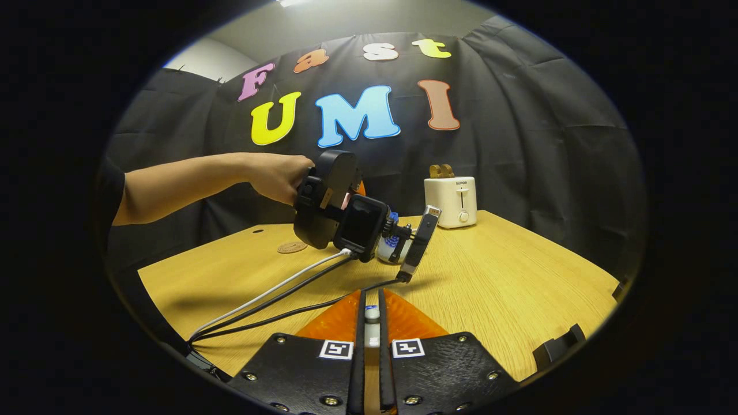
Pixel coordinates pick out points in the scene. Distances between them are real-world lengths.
the spot at pixel (323, 138) distance from the spot at pixel (482, 177):
0.702m.
the spot at pixel (295, 129) / the spot at pixel (387, 90) distance:
0.455m.
the spot at pixel (405, 210) depth from viewpoint:
0.733m.
estimated 3D distance, the spot at pixel (451, 124) to the spot at pixel (496, 290):
0.728m.
closest to lens, the spot at pixel (496, 290) or the spot at pixel (323, 138):
The spot at pixel (496, 290).
